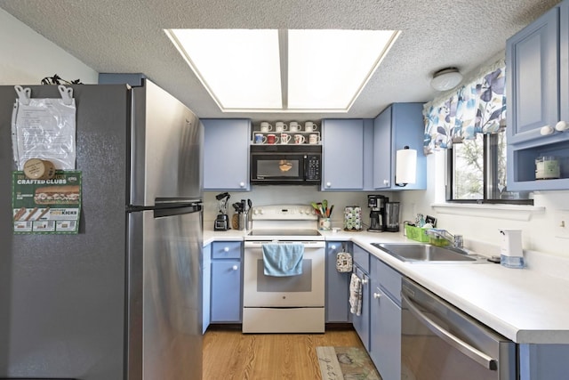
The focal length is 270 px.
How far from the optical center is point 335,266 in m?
2.48

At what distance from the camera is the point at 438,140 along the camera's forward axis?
6.77 feet

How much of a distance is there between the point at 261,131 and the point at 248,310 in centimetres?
174

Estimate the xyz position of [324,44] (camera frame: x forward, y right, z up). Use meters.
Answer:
(1.65, 0.24, 0.89)

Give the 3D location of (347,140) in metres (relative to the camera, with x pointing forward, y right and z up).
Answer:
(2.78, 0.64, 0.51)

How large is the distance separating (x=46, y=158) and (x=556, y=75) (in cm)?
185

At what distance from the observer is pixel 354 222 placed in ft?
9.41

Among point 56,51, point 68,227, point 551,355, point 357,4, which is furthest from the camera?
point 56,51

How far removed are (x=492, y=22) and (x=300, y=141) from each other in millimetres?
1777

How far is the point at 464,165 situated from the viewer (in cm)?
205

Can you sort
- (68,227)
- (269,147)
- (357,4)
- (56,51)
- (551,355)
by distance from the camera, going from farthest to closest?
(269,147) > (56,51) > (357,4) > (68,227) > (551,355)

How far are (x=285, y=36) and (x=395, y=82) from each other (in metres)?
0.91

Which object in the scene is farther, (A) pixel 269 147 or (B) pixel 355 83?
(A) pixel 269 147

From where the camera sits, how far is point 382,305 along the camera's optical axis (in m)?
1.75

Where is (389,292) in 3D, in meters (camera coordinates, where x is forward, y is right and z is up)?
(1.63, 0.63, -0.62)

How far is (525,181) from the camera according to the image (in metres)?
1.23

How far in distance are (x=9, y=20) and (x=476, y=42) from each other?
224cm

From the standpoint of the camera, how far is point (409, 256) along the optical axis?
2.00m

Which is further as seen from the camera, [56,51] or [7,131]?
[56,51]

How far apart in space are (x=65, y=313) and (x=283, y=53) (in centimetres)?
154

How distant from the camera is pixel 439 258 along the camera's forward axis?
1.84 m

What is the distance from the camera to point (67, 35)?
137 cm

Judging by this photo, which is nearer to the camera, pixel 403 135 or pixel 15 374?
pixel 15 374
